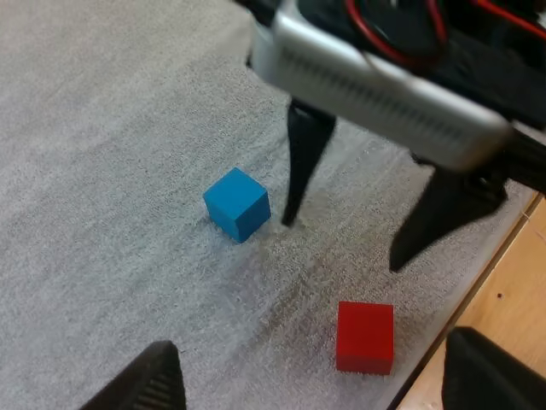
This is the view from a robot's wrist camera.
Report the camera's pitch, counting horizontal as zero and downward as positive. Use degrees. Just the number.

56

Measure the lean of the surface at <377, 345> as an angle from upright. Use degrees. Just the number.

73

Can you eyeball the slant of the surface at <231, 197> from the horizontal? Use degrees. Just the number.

1

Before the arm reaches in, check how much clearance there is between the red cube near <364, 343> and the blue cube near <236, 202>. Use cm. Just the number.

11.3

